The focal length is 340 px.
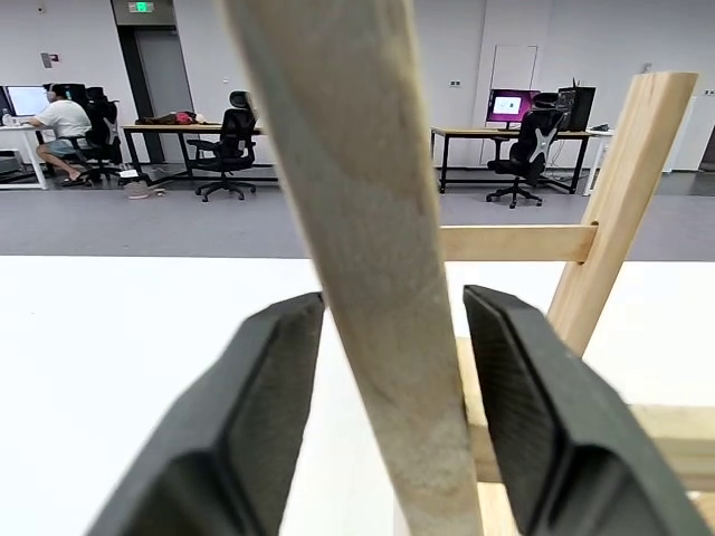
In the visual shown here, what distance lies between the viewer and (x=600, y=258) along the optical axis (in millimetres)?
183

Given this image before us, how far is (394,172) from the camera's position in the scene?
61mm

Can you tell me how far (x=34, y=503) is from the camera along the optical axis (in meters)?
0.20

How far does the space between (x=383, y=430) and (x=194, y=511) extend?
0.152 ft

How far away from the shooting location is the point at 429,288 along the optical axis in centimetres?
7.1

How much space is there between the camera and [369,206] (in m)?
0.07

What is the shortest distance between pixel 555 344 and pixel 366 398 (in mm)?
45

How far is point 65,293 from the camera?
422mm

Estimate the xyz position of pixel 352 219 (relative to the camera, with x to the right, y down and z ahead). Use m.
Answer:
(-0.004, -0.013, 0.066)

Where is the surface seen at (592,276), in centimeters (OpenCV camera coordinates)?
(12.2, -0.5, 18.9)

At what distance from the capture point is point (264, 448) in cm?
6.6

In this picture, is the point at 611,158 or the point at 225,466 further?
the point at 611,158

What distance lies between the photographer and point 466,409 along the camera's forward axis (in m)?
0.09

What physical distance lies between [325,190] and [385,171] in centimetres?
1.2

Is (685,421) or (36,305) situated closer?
(685,421)

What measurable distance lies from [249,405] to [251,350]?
0.49 inches

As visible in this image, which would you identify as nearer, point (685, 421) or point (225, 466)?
point (225, 466)
